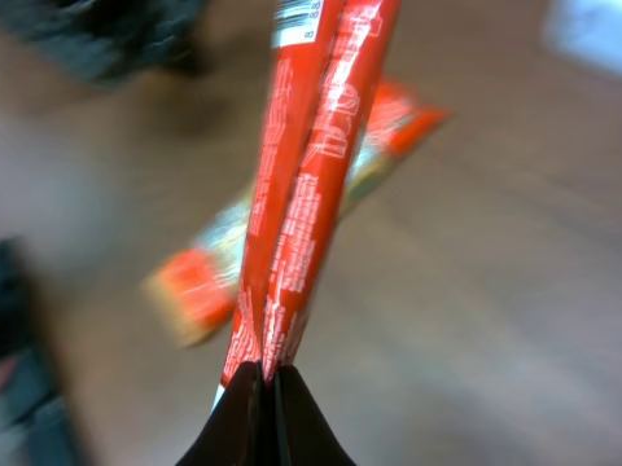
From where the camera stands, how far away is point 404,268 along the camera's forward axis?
361 mm

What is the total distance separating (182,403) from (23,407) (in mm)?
189

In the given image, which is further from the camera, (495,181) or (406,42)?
(406,42)

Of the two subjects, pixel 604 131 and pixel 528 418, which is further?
pixel 604 131

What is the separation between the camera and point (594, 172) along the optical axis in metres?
0.34

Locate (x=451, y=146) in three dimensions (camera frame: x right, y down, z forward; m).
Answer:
(0.125, -0.077, 0.387)

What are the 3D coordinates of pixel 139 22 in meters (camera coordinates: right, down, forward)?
(-0.144, -0.177, 0.339)

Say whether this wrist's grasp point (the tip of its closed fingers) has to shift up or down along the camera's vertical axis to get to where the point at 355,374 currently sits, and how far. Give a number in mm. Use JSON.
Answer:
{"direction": "down", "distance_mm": 80}

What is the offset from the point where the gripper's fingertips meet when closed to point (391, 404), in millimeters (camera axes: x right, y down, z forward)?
(70, 97, 233)

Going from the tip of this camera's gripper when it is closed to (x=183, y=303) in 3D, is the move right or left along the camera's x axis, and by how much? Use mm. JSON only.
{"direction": "left", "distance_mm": 115}

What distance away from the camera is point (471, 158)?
1.237ft

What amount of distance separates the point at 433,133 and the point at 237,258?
0.699ft

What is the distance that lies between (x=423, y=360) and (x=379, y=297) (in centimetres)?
6.0

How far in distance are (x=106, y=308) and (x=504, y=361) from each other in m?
0.39

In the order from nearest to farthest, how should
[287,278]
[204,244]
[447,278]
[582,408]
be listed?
[287,278], [582,408], [447,278], [204,244]

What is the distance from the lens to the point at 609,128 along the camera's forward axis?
1.144 ft

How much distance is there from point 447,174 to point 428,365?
16.4 centimetres

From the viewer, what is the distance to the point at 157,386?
39.8 cm

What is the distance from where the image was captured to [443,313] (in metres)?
0.34

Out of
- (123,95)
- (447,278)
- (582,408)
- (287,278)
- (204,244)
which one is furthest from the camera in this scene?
(123,95)

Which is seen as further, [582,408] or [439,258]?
[439,258]

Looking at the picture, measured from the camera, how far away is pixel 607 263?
31.6 centimetres

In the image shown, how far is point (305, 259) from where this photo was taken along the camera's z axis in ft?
0.30

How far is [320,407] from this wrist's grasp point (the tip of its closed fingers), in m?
0.27

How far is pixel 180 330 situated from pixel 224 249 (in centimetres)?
9.8

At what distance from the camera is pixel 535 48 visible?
394 mm

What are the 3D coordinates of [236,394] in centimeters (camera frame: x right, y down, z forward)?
(-1.4, 2.9, 7.5)
